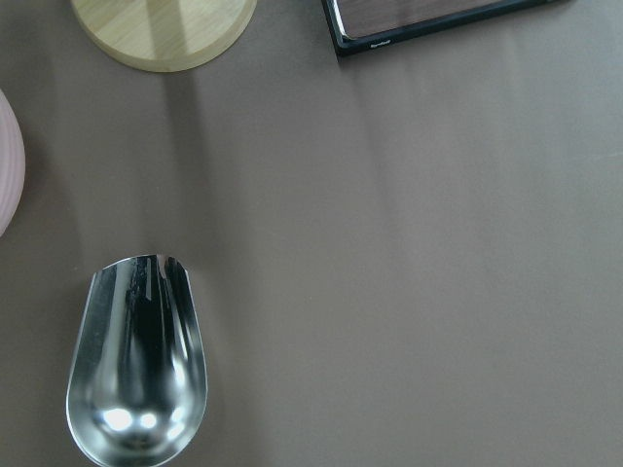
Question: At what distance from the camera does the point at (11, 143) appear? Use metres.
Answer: The point at (11, 143) sits 0.301 m from the camera.

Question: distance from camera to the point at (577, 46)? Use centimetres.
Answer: From where the picture was taken, the point at (577, 46) is about 36.0 cm away.

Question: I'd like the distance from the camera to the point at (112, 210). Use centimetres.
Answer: The z-distance from the camera to the point at (112, 210) is 35.2 cm.

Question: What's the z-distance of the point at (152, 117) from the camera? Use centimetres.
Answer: In this image, the depth of the point at (152, 117) is roughly 35.6 cm.

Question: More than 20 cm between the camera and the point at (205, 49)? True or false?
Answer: True.

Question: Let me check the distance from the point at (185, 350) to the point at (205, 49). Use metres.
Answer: The straight-line distance between the point at (185, 350) and the point at (205, 49) is 0.231 m.

